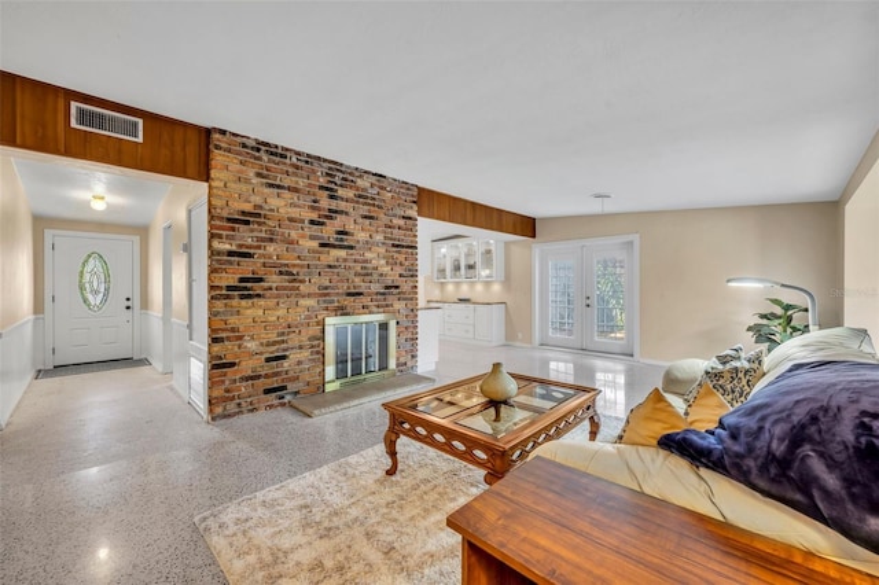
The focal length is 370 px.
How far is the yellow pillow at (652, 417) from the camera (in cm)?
123.0
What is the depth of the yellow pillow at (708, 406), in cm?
142.4
